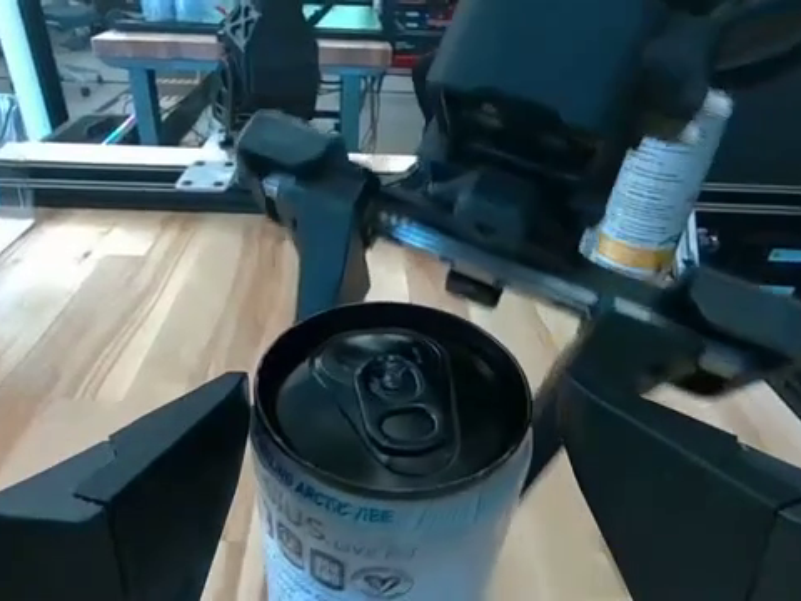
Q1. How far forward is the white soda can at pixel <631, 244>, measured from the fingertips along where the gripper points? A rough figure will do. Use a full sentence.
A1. The white soda can at pixel <631, 244> lies ahead of the gripper tips, along the gripper axis, by 12 inches.

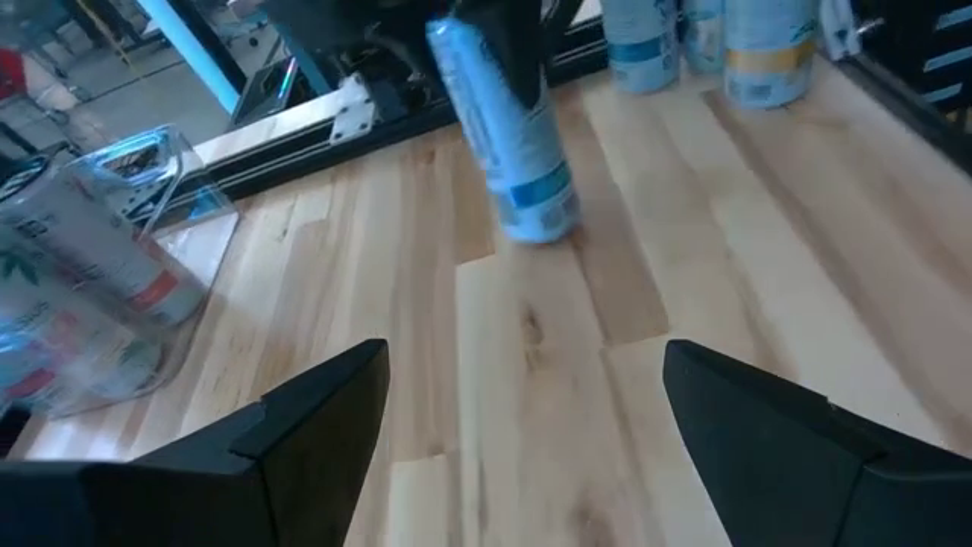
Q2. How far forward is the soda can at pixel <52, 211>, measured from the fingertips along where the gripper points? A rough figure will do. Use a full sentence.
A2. The soda can at pixel <52, 211> lies ahead of the gripper tips, along the gripper axis, by 10 inches.

